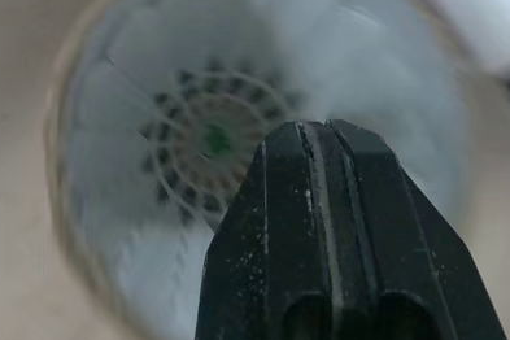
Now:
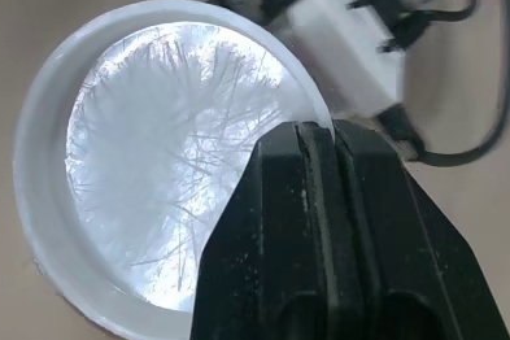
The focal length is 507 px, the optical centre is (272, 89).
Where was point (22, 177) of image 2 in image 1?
moved
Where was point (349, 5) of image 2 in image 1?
moved
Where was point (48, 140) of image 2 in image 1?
moved
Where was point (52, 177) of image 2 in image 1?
moved
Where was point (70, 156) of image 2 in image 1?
moved
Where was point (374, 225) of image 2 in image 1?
on the gripper
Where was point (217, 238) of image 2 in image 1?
on the gripper
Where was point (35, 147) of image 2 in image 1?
moved
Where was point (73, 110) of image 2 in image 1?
moved
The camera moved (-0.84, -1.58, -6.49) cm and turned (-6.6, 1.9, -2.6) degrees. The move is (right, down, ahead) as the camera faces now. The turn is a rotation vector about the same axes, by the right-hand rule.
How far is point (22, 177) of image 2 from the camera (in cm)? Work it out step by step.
In image 1: it moved, so can't triangulate
Depth ≈ 10.0 cm
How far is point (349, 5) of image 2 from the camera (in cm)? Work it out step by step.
In image 1: it moved, so can't triangulate
Depth ≈ 19.2 cm
